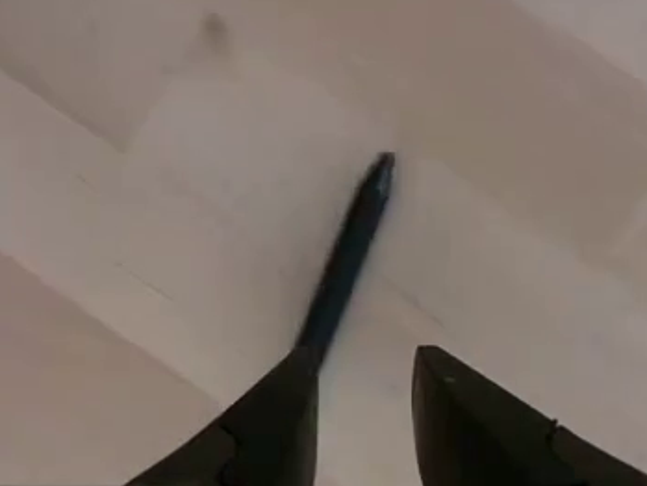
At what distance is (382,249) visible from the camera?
0.585ft

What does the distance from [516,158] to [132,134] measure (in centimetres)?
11.5

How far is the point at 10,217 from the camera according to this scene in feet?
0.629

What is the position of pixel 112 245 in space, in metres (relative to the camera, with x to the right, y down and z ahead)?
(-0.067, 0.001, 0.188)

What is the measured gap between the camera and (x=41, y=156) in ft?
0.623

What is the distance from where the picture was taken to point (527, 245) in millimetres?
174

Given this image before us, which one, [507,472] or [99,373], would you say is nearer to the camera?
[507,472]

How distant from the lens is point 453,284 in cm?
17.6

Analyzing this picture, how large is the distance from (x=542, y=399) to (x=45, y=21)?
191mm

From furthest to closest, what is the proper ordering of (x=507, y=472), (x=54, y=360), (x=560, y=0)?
(x=54, y=360) → (x=560, y=0) → (x=507, y=472)

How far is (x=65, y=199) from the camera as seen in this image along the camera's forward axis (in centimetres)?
18.9

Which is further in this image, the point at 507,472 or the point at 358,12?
the point at 358,12

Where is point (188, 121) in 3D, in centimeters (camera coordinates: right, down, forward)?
(-4.1, -3.7, 18.4)

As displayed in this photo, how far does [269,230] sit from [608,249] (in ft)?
0.322

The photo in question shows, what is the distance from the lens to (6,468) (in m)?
0.195

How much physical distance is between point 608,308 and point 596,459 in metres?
0.119

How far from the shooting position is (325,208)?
18.0cm

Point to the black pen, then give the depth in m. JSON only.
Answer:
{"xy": [345, 260], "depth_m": 0.177}
